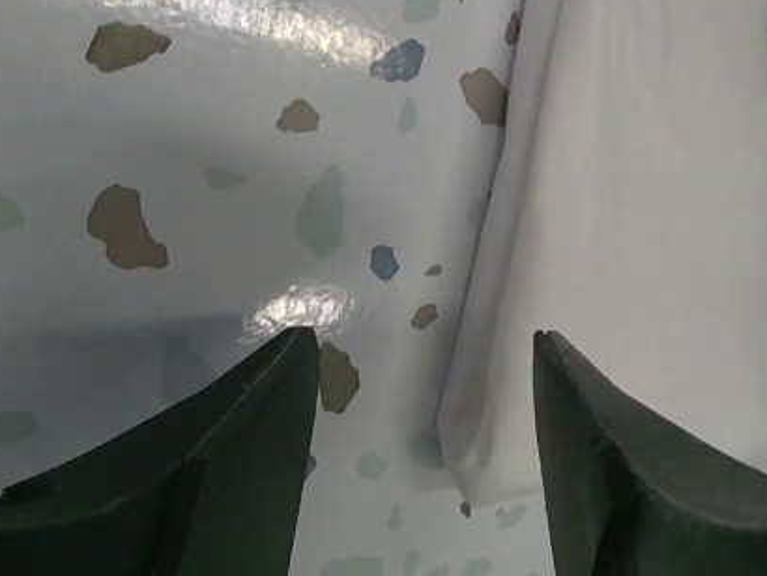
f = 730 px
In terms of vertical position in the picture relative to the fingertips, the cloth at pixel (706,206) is further up.
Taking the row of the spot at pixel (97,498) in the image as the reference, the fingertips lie above it.
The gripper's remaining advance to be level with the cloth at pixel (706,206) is 8 centimeters.
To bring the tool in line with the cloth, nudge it right.
